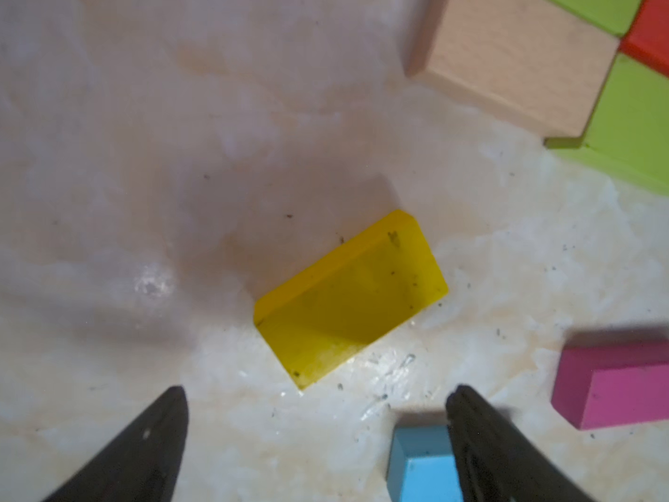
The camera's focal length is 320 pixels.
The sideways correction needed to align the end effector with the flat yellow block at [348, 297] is 1.0 cm right.
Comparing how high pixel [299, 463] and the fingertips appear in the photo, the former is lower.
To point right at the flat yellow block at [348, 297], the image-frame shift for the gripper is up.
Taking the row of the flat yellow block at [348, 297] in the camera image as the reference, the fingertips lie below it.
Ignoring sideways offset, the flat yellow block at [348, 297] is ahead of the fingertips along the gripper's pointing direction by 1.9 cm.
